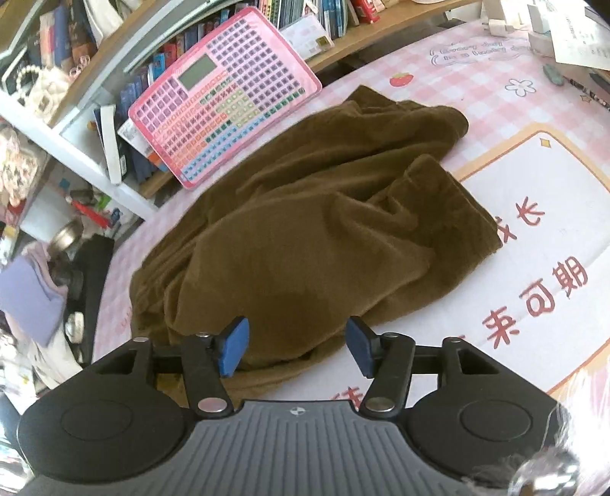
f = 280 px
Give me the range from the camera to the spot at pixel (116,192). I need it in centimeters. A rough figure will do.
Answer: 52
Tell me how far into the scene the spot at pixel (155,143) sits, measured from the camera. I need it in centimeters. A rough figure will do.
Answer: 47
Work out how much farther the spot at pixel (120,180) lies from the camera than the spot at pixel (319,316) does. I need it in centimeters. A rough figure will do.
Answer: 32
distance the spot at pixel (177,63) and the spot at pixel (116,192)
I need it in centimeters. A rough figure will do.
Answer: 30
